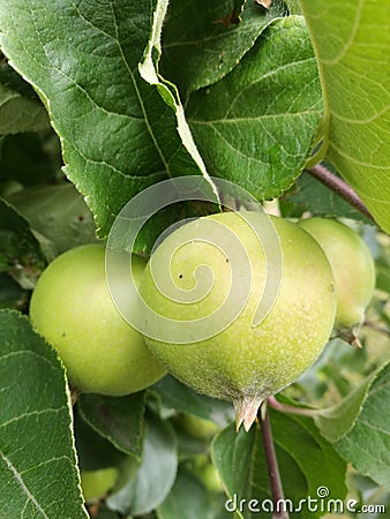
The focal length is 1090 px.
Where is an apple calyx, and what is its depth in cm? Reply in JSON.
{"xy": [246, 411], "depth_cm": 24.2}
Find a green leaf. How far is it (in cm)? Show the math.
Location: (261, 113)
Endpoints: (235, 182), (298, 16)
Size in pixels = sqrt((298 - 235)^2 + (182 - 16)^2) = 178 px
True size: about 4.3 cm
Distance = focal length * true size / size in pixels = 1090 * 4.3 / 178 = 26.3 cm
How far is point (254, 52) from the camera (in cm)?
26.4
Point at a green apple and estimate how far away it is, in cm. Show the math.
Location: (241, 343)
Endpoints: (200, 218), (278, 389)
Size in pixels = sqrt((278 - 200)^2 + (389 - 218)^2) = 188 px
True size: about 4.1 cm
Distance = focal length * true size / size in pixels = 1090 * 4.1 / 188 = 23.8 cm
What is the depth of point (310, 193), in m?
0.350
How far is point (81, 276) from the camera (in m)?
0.267
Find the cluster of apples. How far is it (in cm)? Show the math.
Location: (222, 354)
Endpoints: (44, 336), (372, 287)
Size in pixels = sqrt((372 - 44)^2 + (336 - 287)^2) = 332 px
True size: about 7.5 cm
Distance = focal length * true size / size in pixels = 1090 * 7.5 / 332 = 24.6 cm
